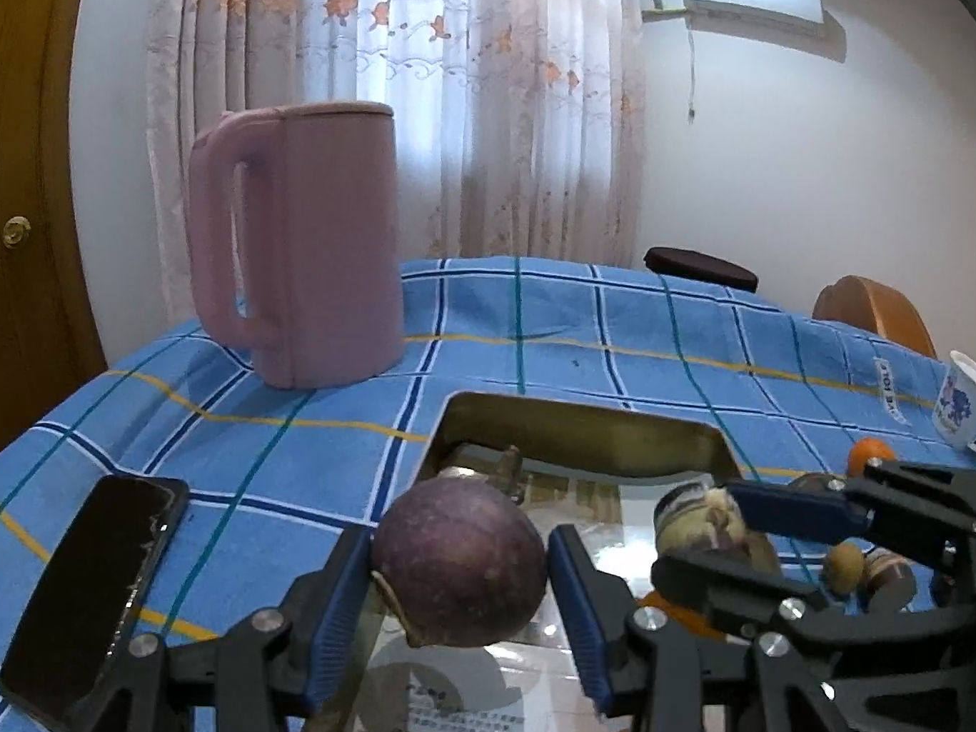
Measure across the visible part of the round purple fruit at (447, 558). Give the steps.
True size ≈ 4.4 cm
Opposite edges: (373, 577), (539, 535)
Size in pixels = √((539 − 373)² + (577 − 535)²) = 171 px
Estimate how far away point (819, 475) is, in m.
0.199
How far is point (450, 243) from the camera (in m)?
1.264
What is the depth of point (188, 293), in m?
0.683
